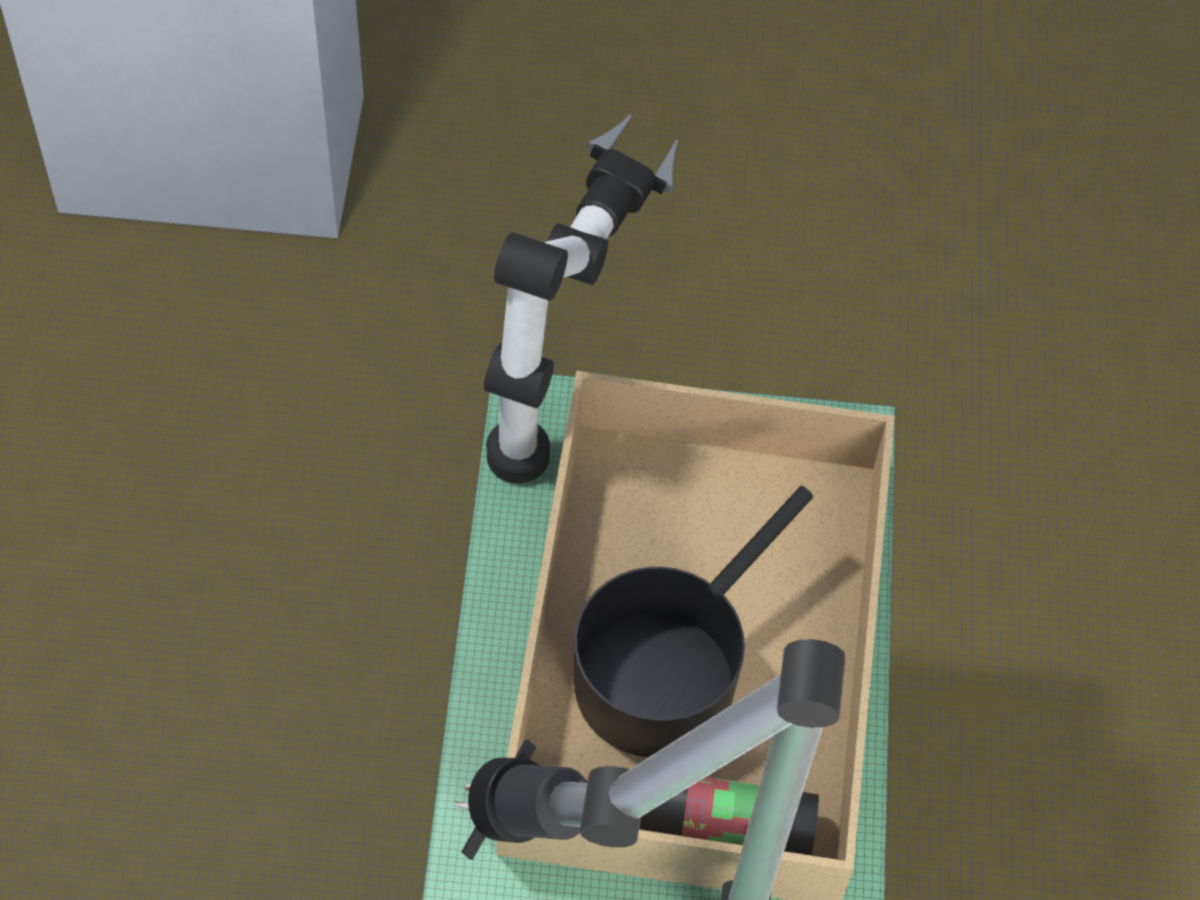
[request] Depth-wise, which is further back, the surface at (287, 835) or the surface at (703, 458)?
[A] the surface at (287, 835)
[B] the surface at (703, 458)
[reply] A
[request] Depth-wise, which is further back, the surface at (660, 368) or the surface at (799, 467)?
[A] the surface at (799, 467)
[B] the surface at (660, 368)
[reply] B
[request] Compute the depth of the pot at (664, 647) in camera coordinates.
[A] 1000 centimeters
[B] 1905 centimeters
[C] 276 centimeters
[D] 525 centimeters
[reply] C
